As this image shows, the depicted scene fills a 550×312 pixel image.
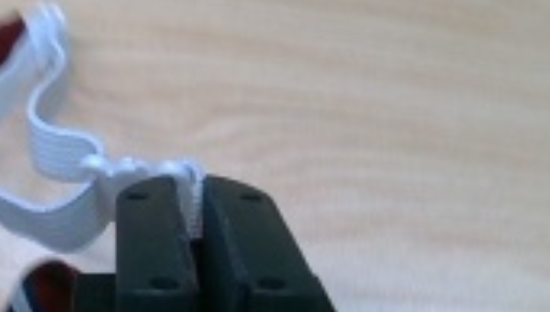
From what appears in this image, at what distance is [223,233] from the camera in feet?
0.300

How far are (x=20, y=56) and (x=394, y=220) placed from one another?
0.105 m

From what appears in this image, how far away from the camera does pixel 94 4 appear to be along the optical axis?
0.206 m

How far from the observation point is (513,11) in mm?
223

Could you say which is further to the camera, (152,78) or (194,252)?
(152,78)

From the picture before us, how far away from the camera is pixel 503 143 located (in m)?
0.193

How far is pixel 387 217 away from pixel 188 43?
7.4 centimetres

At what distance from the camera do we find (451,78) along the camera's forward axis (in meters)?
0.204

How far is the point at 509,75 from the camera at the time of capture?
20.7 centimetres

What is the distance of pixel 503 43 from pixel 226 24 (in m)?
0.077

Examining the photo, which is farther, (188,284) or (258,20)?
(258,20)

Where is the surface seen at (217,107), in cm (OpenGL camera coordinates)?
(-1.6, 1.3, -18.9)

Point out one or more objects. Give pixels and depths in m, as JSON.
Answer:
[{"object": "white elastic strap", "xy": [1, 159], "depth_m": 0.169}, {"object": "bench", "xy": [451, 20], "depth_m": 0.218}]

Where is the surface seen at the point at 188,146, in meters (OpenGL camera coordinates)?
(-0.023, 0.002, -0.180)

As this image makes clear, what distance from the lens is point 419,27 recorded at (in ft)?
0.705

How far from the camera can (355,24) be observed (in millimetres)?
213

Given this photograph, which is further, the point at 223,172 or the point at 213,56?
the point at 213,56

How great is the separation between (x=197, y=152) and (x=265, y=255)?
0.317ft
